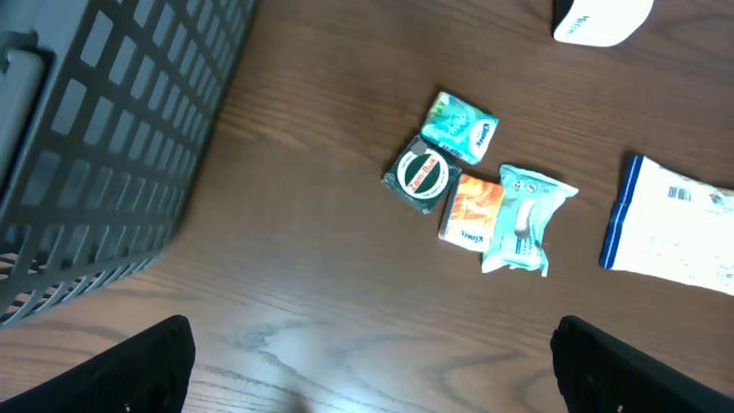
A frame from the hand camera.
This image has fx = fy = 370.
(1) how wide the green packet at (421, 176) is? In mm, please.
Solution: Around 63 millimeters.
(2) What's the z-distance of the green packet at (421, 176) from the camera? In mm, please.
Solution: Around 402 millimeters.
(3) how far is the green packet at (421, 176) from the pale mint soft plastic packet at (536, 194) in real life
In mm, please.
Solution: Around 125 millimeters.
